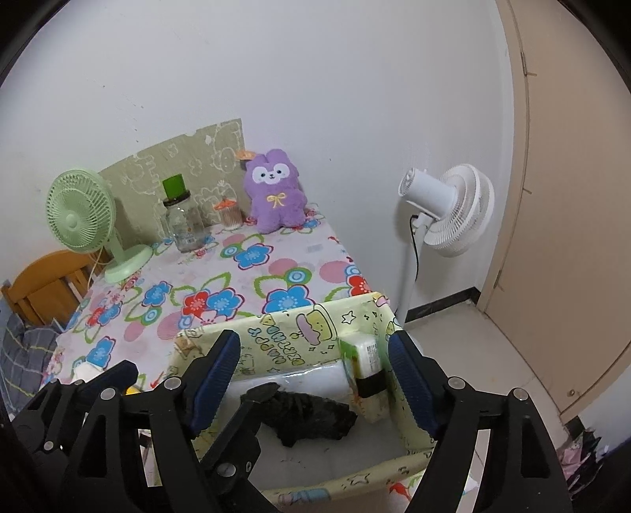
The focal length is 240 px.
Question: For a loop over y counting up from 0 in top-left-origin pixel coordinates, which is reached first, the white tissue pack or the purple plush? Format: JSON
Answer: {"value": "the purple plush"}

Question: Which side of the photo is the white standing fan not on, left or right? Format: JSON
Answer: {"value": "left"}

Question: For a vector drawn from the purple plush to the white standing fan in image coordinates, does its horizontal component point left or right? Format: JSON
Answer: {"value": "right"}

